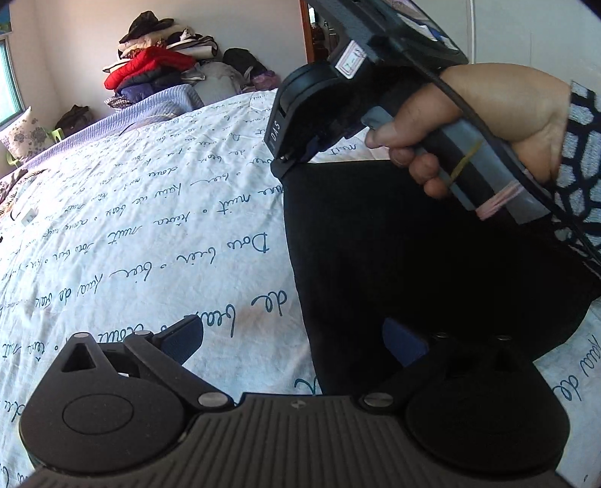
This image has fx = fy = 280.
Query: how far away is the spot at pixel x=95, y=74 from the camera in this shot
Result: ~185.2 cm.
Query: So is the spot at pixel x=369, y=194 further from the camera than 52 cm, would you say? (yes/no)
Result: No.
Query: How much distance lies between the spot at pixel x=369, y=194 and the spot at pixel x=506, y=306, point to point?
Result: ~13.8 cm.
Query: I'm trying to figure out if the spot at pixel x=171, y=61 or the spot at pixel x=460, y=403 is closer to the camera. Which?
Result: The spot at pixel x=460, y=403.
Query: How far are the spot at pixel x=475, y=244 and the spot at pixel x=95, y=74 from each other?
Result: ~321.1 cm.
Query: Which of these two is further from the camera: the spot at pixel x=148, y=119, the spot at pixel x=506, y=306?
Result: The spot at pixel x=148, y=119.
Query: Tell me the distance from the viewpoint to the spot at pixel x=475, y=244.
Result: ~17.5 cm.
Query: Determine the distance from the spot at pixel x=171, y=61 to the spot at pixel x=460, y=403.
Result: ~227.2 cm.
